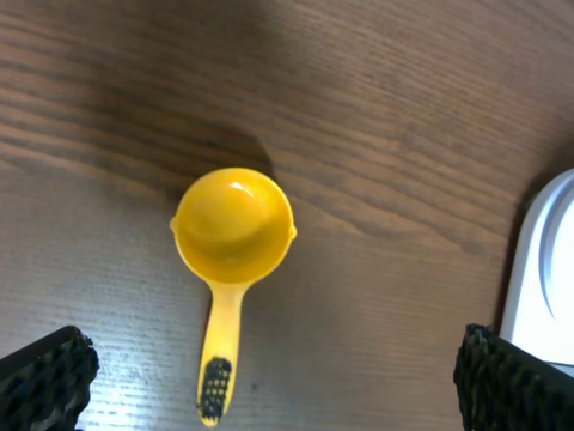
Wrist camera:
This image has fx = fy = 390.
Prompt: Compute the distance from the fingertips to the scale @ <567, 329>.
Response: roughly 30.0 cm

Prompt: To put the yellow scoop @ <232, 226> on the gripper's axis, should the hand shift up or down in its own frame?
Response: down

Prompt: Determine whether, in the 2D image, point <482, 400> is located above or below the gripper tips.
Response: below

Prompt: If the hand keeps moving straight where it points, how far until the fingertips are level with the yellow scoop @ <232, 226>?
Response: roughly 13.4 cm

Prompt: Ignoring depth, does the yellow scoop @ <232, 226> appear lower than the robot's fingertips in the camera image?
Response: no

